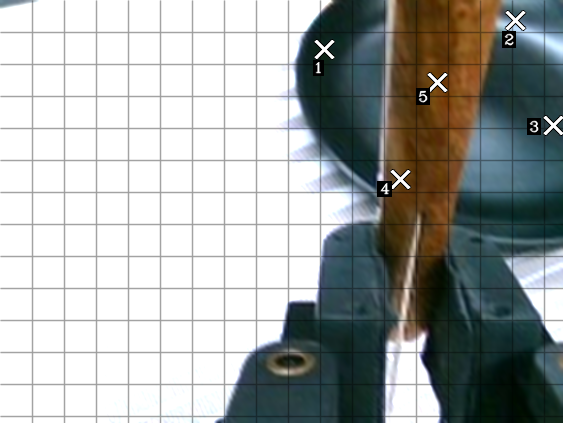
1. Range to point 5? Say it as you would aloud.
Three inches
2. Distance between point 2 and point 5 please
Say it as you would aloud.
Thirteen inches
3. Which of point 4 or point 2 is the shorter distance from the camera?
Point 4
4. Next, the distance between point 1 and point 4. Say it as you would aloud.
Eleven inches
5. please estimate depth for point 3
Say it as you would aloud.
Thirteen inches
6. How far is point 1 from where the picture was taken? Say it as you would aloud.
Thirteen inches
